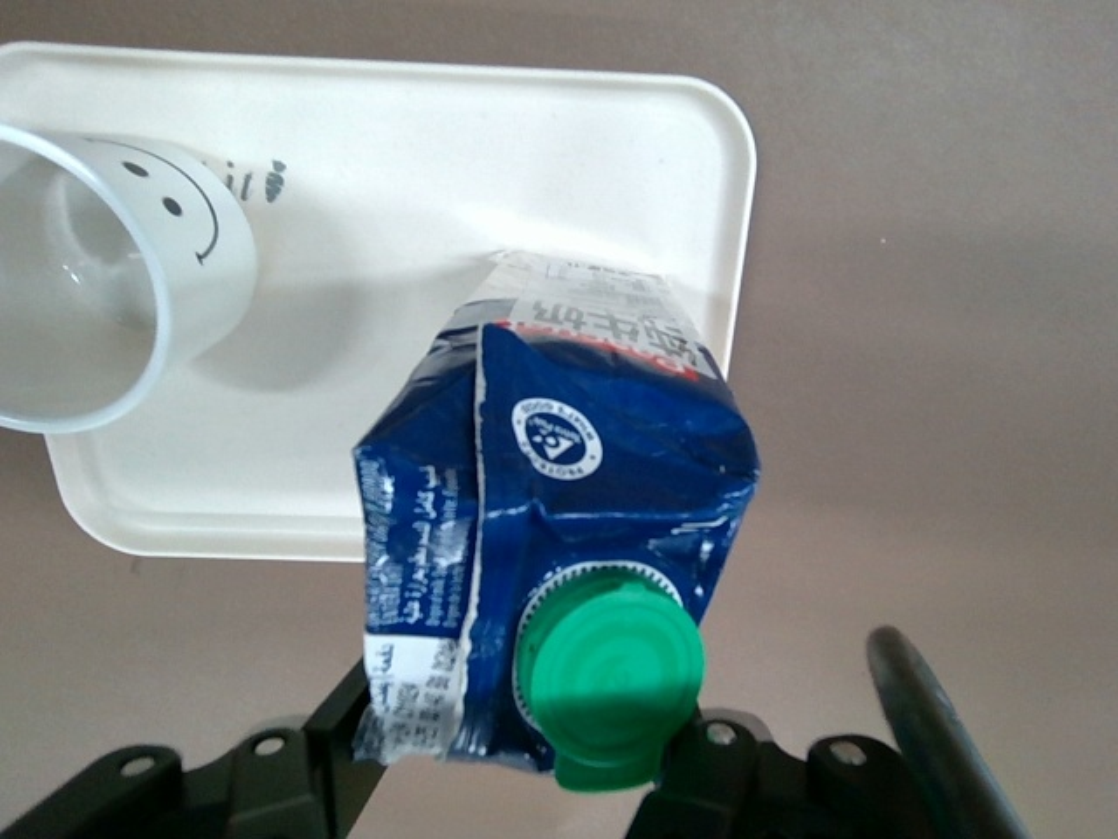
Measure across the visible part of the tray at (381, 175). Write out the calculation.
Actual span ≈ 22.1 cm
Opposite edges: (354, 560), (379, 64)
Span in the image = √((379 - 354)² + (560 - 64)²) = 497 px
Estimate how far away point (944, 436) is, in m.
0.327
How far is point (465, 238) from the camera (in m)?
0.281
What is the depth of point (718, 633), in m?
0.369
